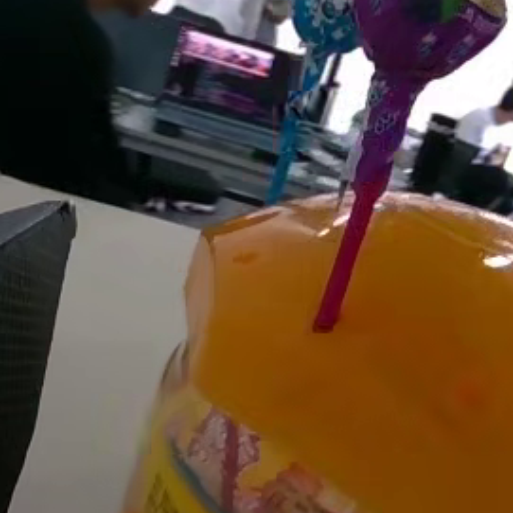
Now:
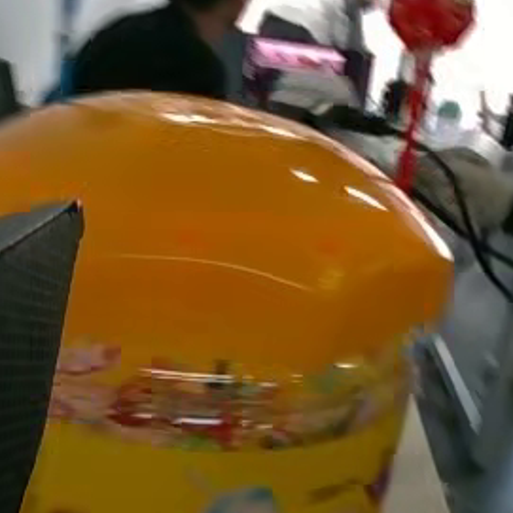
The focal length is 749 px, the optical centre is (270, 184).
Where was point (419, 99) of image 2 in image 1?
moved
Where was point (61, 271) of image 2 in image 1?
on the gripper
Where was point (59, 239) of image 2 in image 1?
on the gripper
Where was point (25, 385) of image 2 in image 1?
on the gripper
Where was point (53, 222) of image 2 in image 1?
on the gripper
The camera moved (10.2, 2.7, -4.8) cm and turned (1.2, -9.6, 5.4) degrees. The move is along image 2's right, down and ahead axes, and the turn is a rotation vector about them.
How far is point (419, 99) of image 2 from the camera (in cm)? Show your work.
Match in image 1: it moved, so can't triangulate
Depth ≈ 27.3 cm
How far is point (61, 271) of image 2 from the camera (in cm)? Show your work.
Match in image 1: it moves with the camera, so can't triangulate
Depth ≈ 9.6 cm
